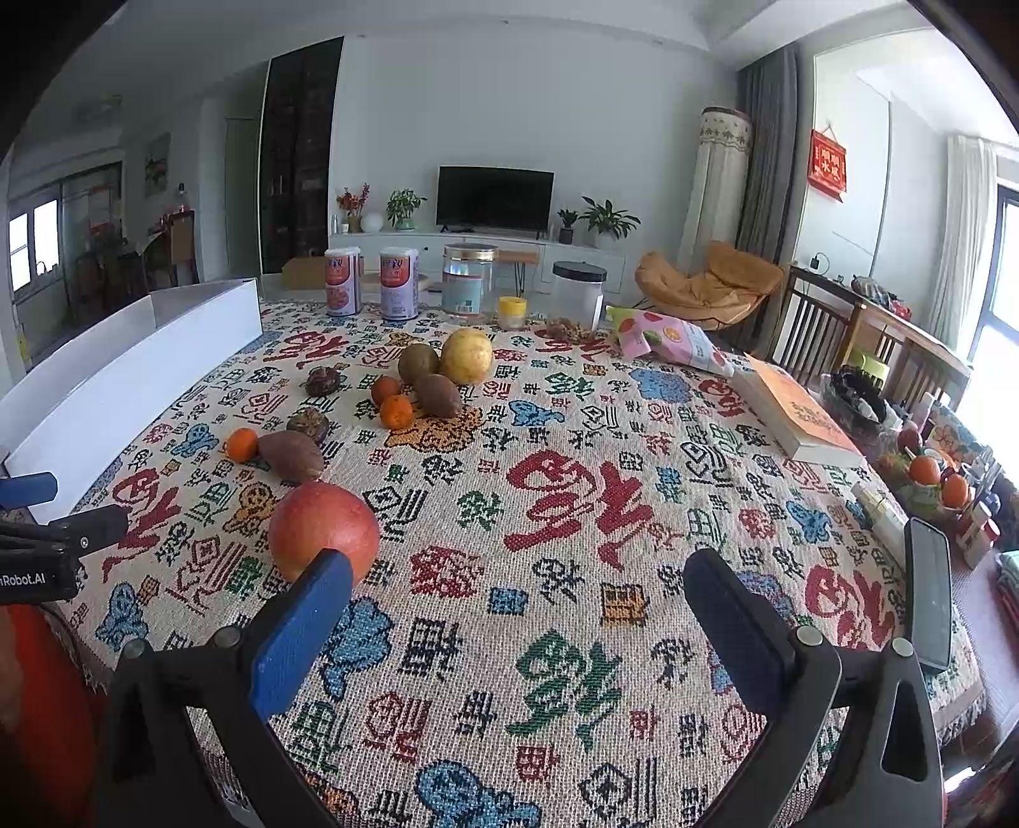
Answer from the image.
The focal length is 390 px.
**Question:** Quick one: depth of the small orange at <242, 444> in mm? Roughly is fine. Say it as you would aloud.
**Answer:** two hundred eighty-nine millimetres

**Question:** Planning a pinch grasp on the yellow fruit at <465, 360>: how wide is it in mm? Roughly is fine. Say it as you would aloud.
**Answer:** fifty-six millimetres

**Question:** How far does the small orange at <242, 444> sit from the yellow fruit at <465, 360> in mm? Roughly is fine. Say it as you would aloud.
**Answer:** two hundred forty-one millimetres

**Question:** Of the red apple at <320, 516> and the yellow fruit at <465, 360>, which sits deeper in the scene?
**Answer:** the yellow fruit

